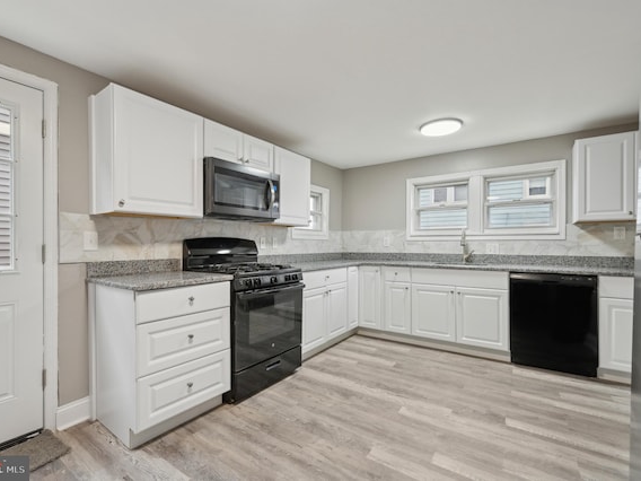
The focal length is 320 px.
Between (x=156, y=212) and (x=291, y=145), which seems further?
(x=291, y=145)

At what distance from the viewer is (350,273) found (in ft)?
12.8

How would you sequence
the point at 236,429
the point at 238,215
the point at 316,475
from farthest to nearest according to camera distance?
1. the point at 238,215
2. the point at 236,429
3. the point at 316,475

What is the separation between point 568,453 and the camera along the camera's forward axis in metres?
1.82

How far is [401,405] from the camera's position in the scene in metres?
2.32

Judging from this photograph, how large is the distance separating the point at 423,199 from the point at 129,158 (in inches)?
139

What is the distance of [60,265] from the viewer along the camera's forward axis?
1.96 m

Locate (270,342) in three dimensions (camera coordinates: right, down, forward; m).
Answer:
(-0.41, 0.82, 2.58)

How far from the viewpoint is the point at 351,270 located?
3915 mm

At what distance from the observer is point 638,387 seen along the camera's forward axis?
3.87 feet

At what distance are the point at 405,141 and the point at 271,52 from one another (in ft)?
6.94

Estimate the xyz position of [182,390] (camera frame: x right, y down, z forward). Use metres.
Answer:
(-0.86, 0.92, 1.96)

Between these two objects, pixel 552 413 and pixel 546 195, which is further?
pixel 546 195

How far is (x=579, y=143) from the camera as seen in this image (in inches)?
121

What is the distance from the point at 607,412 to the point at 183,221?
3.43 metres

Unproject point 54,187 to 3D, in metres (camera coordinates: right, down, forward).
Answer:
(-1.64, -0.32, 1.93)

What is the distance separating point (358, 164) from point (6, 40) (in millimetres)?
3692

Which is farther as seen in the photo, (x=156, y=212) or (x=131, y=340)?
(x=156, y=212)

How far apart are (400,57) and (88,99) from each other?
2.05m

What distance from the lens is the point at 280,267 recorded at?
2.94 meters

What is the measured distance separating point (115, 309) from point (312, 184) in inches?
114

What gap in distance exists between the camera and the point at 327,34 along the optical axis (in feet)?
5.91

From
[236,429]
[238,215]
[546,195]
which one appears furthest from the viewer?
[546,195]
